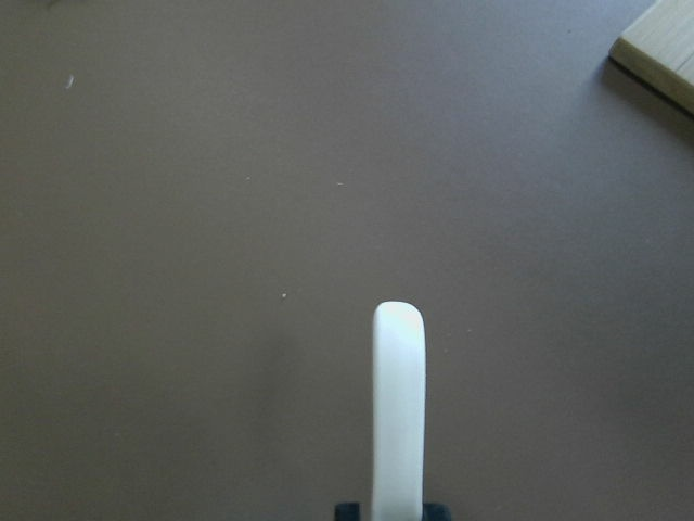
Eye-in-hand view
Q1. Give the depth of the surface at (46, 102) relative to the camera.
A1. Approximately 13.1 inches.

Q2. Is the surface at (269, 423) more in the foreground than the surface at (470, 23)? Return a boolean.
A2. true

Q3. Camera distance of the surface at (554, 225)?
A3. Estimated at 11.4 inches.

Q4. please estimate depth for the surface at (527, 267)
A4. Somewhere near 11.1 inches.

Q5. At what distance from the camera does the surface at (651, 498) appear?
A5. Estimated at 9.4 inches.

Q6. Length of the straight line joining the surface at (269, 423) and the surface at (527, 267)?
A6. ~6.4 inches

